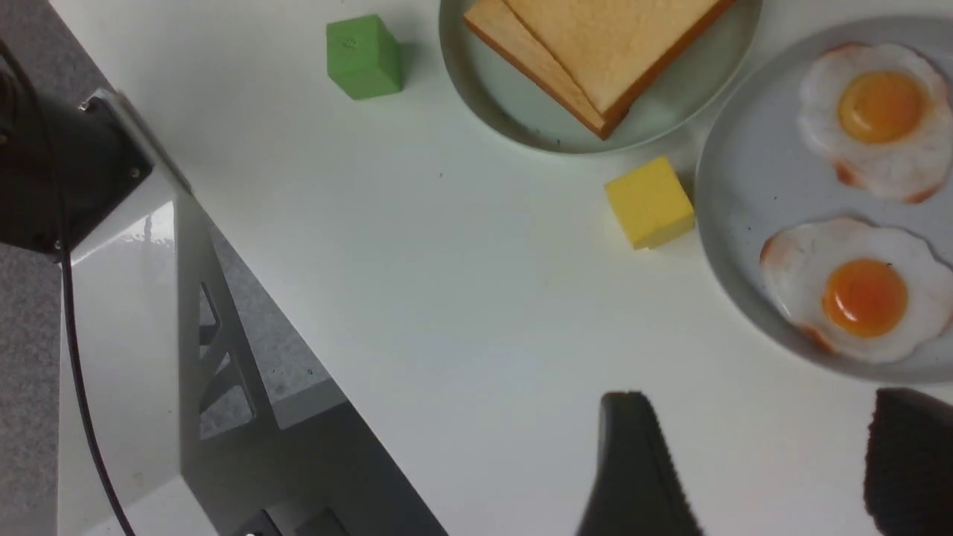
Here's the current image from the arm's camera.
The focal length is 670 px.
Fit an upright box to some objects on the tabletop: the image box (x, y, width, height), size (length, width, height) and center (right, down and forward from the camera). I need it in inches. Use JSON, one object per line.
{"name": "green cube", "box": [326, 14, 77, 86], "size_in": [1.6, 1.5, 1.4], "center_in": [-2.6, -5.1, 17.0]}

